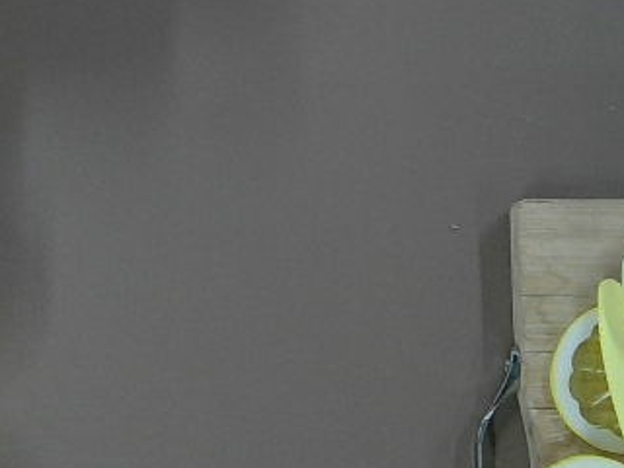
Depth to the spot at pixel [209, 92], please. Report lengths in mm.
396 mm

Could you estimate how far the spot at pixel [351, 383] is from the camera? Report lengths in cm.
37.8 cm

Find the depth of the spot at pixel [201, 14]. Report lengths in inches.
15.8 in

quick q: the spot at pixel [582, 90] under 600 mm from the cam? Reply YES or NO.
YES

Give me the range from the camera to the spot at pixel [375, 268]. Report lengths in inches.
15.2 in

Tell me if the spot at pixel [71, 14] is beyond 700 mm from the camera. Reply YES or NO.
NO

